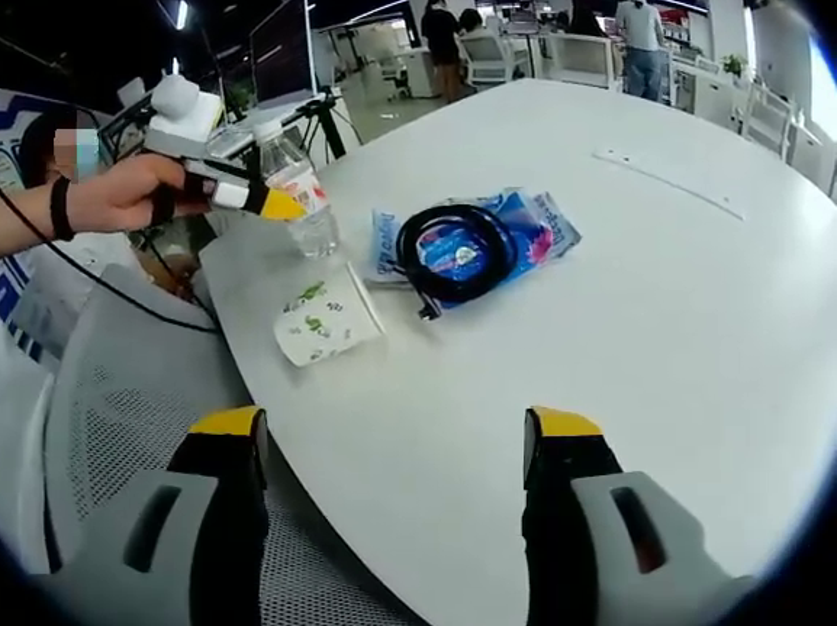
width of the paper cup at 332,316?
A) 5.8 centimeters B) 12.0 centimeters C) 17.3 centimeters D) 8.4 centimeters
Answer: A
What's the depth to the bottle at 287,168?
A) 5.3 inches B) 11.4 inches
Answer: B
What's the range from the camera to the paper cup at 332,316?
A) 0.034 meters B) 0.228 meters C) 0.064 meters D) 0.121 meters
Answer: B
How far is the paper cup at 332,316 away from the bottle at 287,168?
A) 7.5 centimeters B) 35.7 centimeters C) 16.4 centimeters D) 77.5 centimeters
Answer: C
